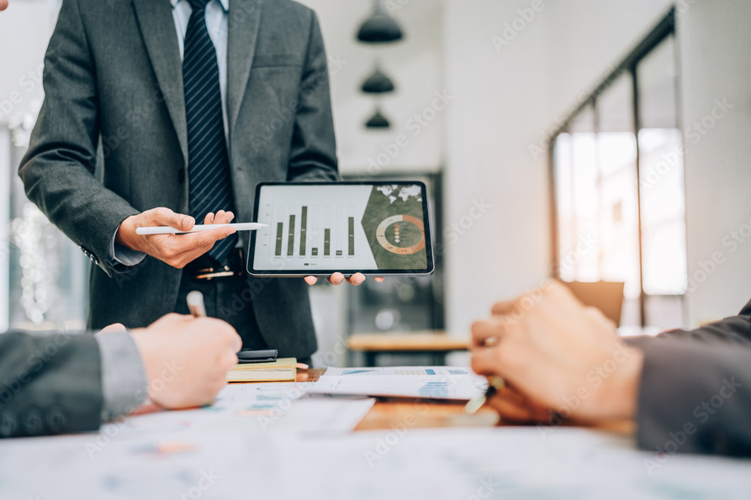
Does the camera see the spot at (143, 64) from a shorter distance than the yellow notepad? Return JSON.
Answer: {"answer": false}
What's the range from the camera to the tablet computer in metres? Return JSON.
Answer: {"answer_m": 1.063}
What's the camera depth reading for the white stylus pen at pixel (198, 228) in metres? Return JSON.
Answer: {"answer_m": 0.941}
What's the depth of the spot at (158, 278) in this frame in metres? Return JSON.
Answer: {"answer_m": 1.179}
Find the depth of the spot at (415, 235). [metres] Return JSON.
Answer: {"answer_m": 1.067}
